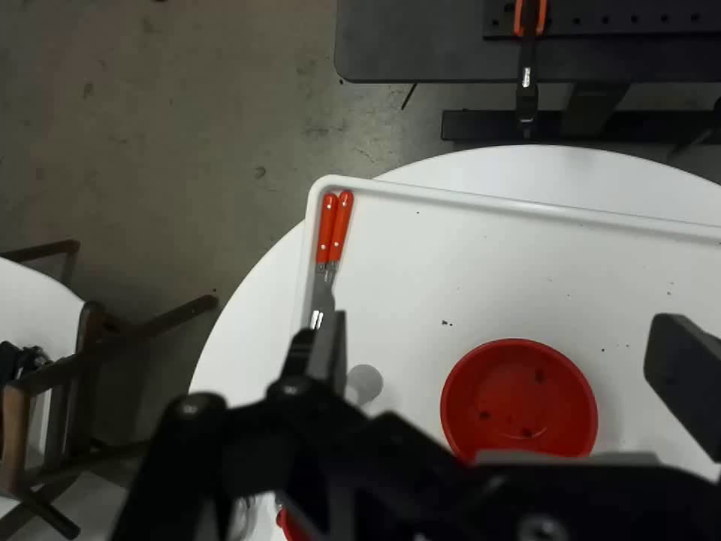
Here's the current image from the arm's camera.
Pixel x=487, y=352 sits 609 mm from the camera.
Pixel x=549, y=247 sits 620 mm from the camera.
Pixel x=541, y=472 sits 92 mm from the camera.
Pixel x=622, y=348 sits 603 mm from the camera.
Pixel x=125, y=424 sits 1876 mm from the camera.
